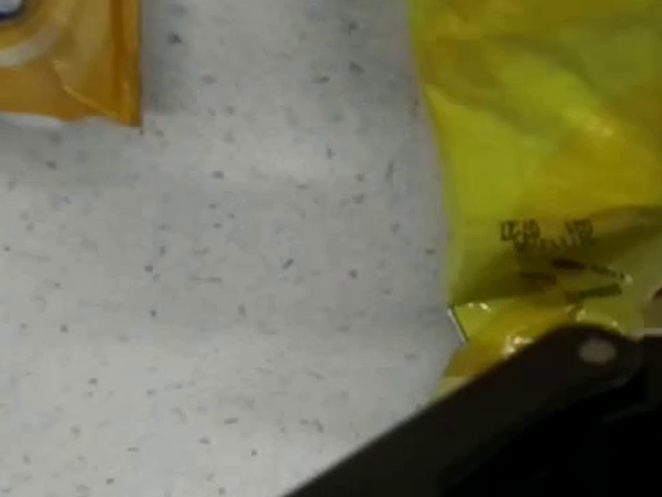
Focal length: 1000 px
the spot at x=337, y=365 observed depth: 26 centimeters
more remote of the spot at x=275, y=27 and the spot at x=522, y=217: The spot at x=275, y=27
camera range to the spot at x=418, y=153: 22 centimeters
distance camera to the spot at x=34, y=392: 27 centimeters
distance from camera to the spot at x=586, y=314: 17 centimeters
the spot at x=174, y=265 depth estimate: 25 centimeters
